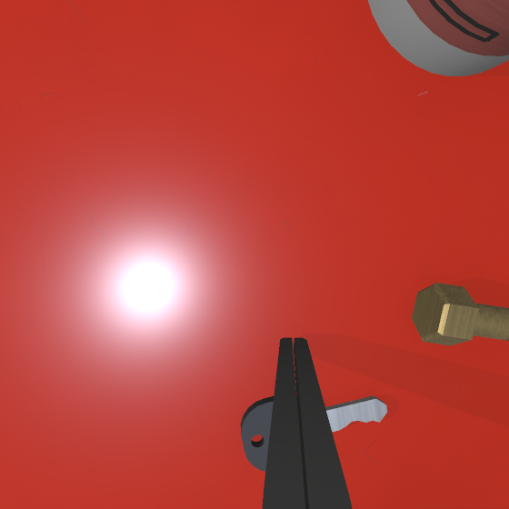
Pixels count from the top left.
Operator: What's the horizontal offset of the bolt from the tool tip in this view?
1) right by 4.4 cm 2) left by 4.4 cm
Robot: 1
Operator: sideways offset the key vs gripper
Robot: right by 1.4 cm
Operator: From where this photo was taken, how far away is the key?
1) 11.7 cm 2) 3.9 cm 3) 20.2 cm 4) 6.8 cm
Robot: 1
Operator: hand lined up w/ the spot at (x=134, y=29) to within 4 cm?
1) No 2) Yes
Robot: 1
Operator: From the tips of the fingers, how far is it to the spot at (x=298, y=68)?
1) 7.8 cm 2) 4.5 cm
Robot: 1
